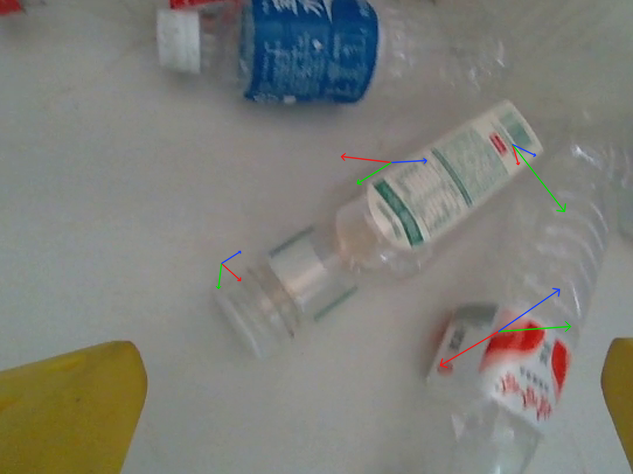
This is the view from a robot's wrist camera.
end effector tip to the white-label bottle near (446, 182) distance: 0.156 meters.
